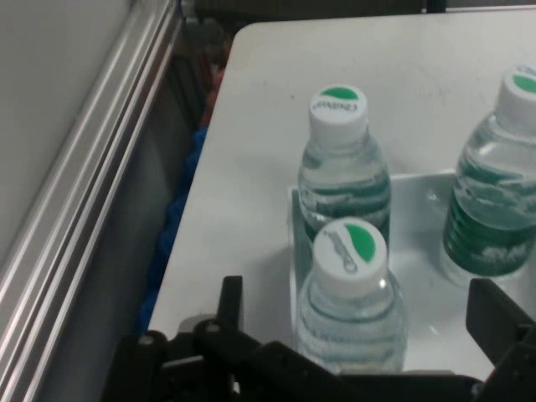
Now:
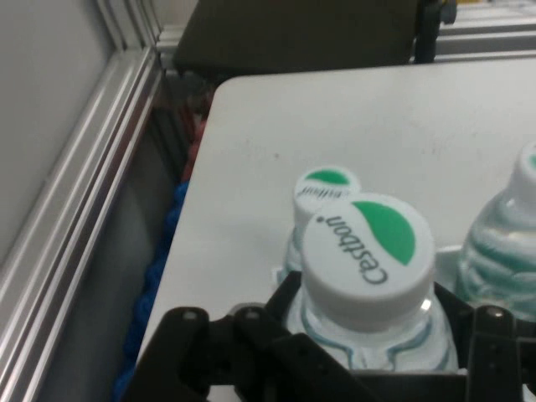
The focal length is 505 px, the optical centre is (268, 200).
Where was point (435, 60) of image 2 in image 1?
[446, 11]
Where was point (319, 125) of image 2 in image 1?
[333, 69]
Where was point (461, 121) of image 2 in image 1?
[468, 67]
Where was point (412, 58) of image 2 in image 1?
[424, 9]
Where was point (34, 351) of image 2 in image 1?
[70, 269]
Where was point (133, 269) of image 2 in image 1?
[153, 209]
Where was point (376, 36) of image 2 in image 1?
out of view
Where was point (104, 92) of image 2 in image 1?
[127, 38]
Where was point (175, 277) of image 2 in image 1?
[198, 203]
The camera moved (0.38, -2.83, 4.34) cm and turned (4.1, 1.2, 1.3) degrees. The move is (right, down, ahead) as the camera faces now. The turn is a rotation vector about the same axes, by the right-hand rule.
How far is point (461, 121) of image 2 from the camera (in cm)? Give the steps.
In image 1: (468, 67)
Lens distortion: small
With the camera's turn undone = (468, 67) rotated by (-4.1, -1.2, -1.3) degrees = (450, 102)
Shift in y = 102 − 121 = -19 px
Pixels from centre = 102 − 200 = -98 px
Depth = (focal length × move down − pixels from centre × move ahead) ÷ shift = (505 × (-2.83) − (-98) × 4.34) ÷ (-19) = (-1429.15 − (-425.32)) ÷ (-19) = -1003.83 ÷ (-19) = 52.8 cm
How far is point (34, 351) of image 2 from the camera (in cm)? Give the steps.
In image 1: (70, 269)
Lens distortion: small
With the camera's turn undone = (70, 269) rotated by (-4.1, -1.2, -1.3) degrees = (57, 312)
Shift in y = 312 − 351 = -39 px
Pixels from centre = 312 − 200 = 112 px
Depth = (focal length × move down − pixels from centre × move ahead) ÷ shift = (505 × (-2.83) − 112 × 4.34) ÷ (-39) = (-1429.15 − 486.08) ÷ (-39) = -1915.23 ÷ (-39) = 49.1 cm
